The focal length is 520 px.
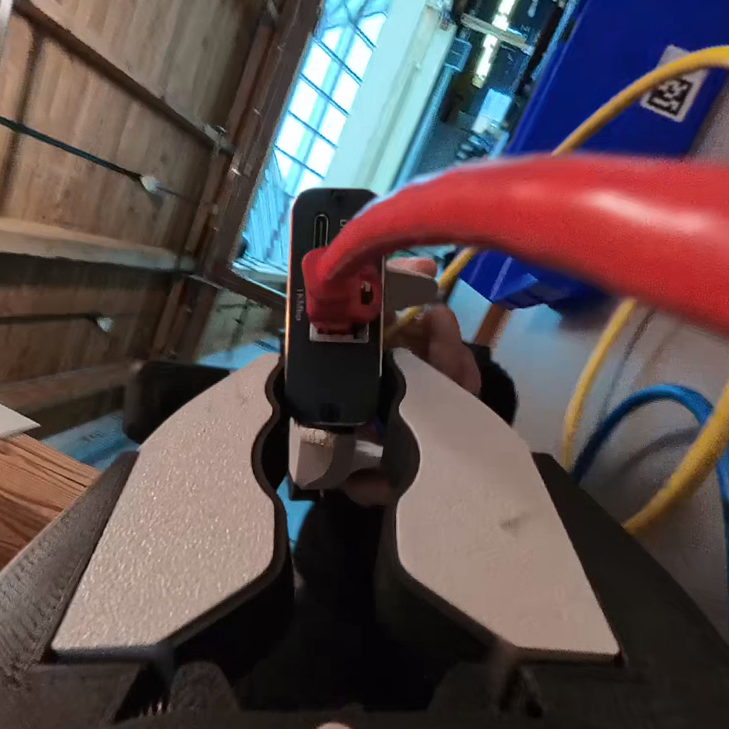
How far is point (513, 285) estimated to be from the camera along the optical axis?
46.0 centimetres

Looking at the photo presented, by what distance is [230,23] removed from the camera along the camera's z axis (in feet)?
16.063

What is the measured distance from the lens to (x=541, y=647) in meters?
0.063

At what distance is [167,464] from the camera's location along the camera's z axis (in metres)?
0.088

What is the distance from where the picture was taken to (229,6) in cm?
474.9

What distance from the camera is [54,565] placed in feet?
0.225

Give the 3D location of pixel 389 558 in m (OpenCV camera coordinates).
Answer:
(0.003, 0.028, 0.073)

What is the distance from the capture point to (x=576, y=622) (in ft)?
0.216

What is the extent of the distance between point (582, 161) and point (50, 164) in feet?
13.956

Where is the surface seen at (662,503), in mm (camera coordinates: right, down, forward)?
(98, 47, 176)

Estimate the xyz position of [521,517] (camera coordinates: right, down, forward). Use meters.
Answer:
(0.024, 0.024, 0.081)

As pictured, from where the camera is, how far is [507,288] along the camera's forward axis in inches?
19.18

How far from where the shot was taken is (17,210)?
3355 millimetres
